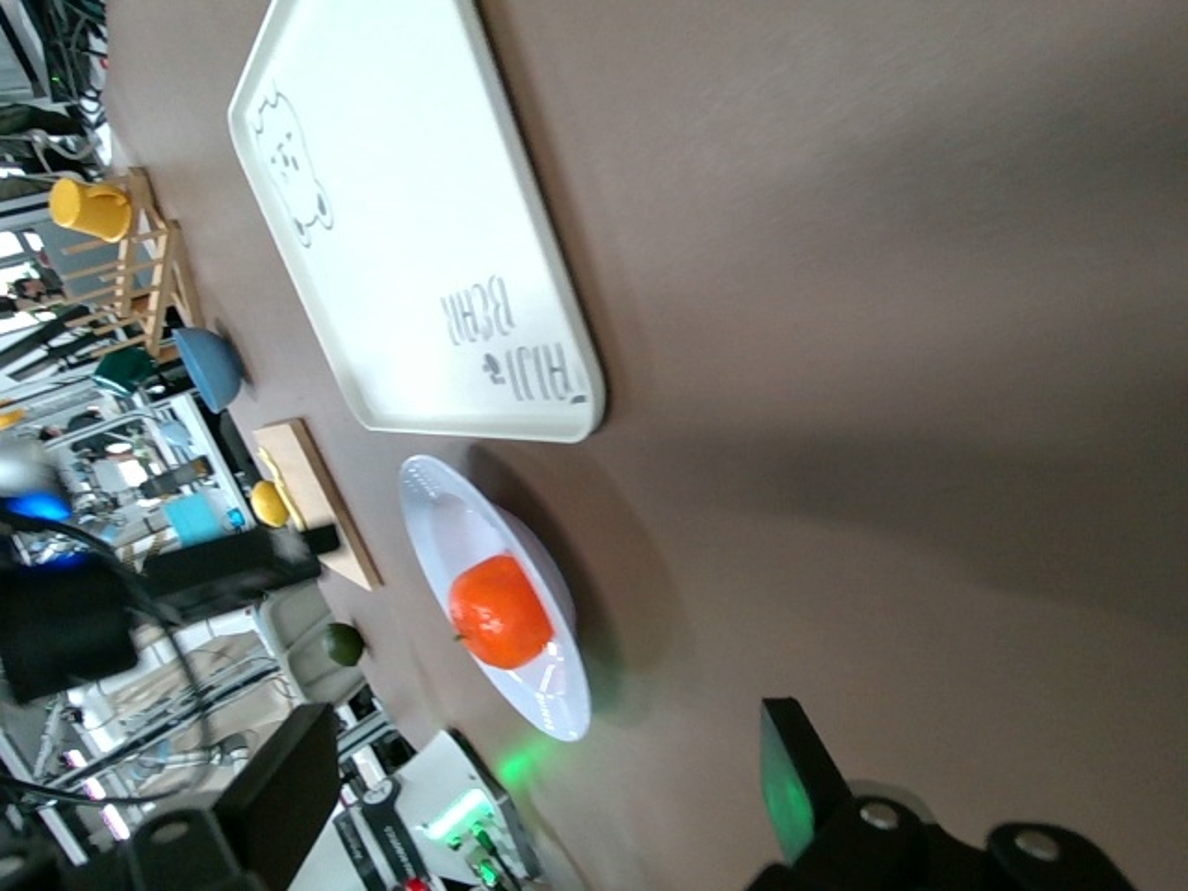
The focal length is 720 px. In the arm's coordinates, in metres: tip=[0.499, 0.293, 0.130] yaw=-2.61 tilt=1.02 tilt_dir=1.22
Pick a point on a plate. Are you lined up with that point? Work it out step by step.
Plate: at (557, 691)
Where the gripper would land if lowered vertically: (880, 471)
Error right in the image ~ -0.151 m
Error up in the image ~ -0.284 m
Image right, in the arm's axes = (cos(yaw), sin(yaw)) = (cos(-2.61), sin(-2.61)) = (-0.862, -0.507)
Image up, in the arm's axes = (-sin(yaw), cos(yaw)) = (0.507, -0.862)
Move = error right * image right + error up * image up = -0.151 * (-0.862, -0.507) + (-0.284) * (0.507, -0.862) = (-0.014, 0.321) m
Target = tip + move = (0.499, 0.293) + (-0.014, 0.321) = (0.485, 0.614) m
Length of the move = sqrt((-0.014)**2 + 0.321**2) = 0.321 m
Lined up (within 0.02 m)? 0.321 >= 0.02, so no
